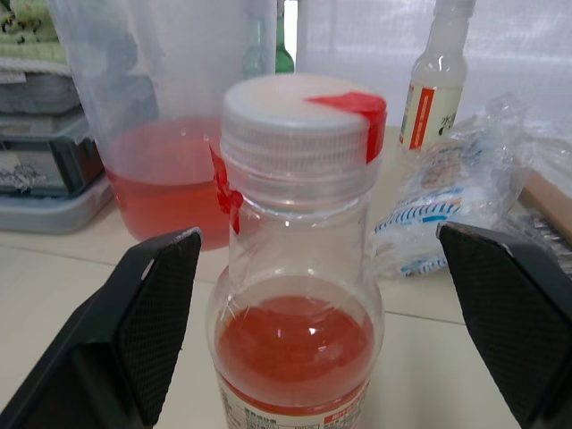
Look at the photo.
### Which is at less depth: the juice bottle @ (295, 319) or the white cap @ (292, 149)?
The white cap, I think.

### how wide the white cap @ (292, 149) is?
roughly 1.2 inches

